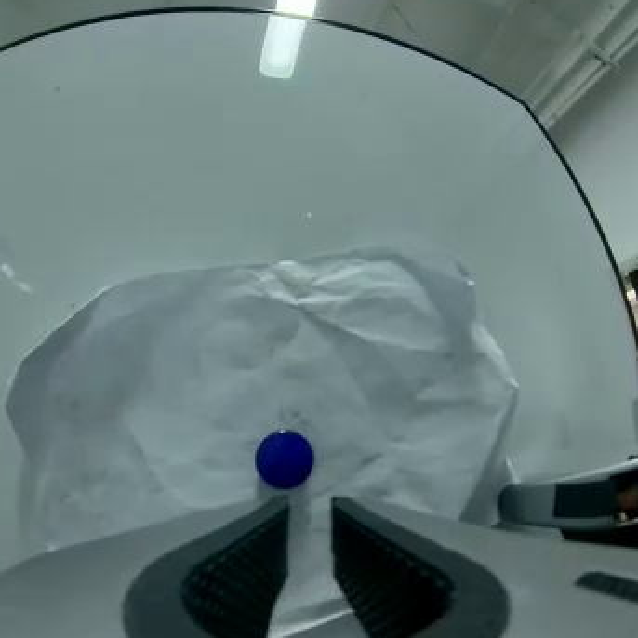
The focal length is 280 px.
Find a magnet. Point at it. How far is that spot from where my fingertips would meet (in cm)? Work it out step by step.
Where the fingertips would meet: at (333, 489), depth ≈ 11.0 cm
Magnet: at (287, 462), depth ≈ 13.4 cm
Forward = object depth - fingertip depth = 13.4 - 11.0 = 2.4 cm
Right of the fingertips ≈ -2.1 cm
Down from the fingertips ≈ -0.3 cm
Total distance = sqrt(forward^2 + right^2 + down^2) = sqrt(2.4^2 + (-2.1)^2 + (-0.3)^2) = 3.2 cm
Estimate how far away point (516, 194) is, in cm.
25.9
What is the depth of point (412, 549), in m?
0.067
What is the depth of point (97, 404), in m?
0.125
